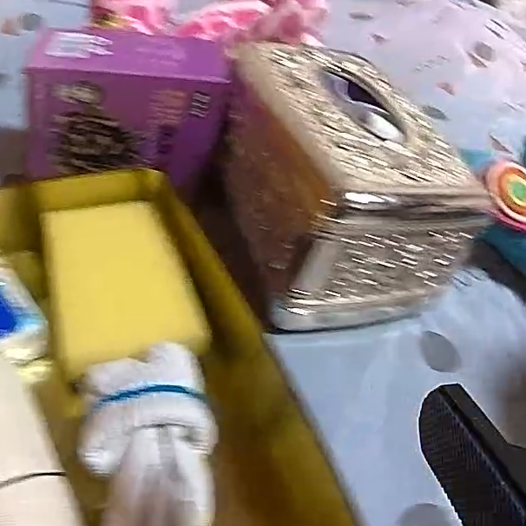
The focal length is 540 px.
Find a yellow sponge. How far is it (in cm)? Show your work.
Pixel: (119, 284)
Edges: (48, 298), (184, 265)
Span in pixels = √((184 − 48)² + (298 − 265)²) = 140 px
Real span ≈ 7.1 cm
Distance from the camera = focal length × real span / span in pixels = 540 × 7.1 / 140 = 27.4 cm
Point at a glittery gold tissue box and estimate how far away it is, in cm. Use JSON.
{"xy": [345, 197], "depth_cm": 23.4}
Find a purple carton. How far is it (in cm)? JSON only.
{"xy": [128, 110], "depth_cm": 30.3}
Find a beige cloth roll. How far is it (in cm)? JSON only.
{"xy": [19, 483], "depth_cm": 18.1}
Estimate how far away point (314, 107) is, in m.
0.277
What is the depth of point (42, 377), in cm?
25.3
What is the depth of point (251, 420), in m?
0.244
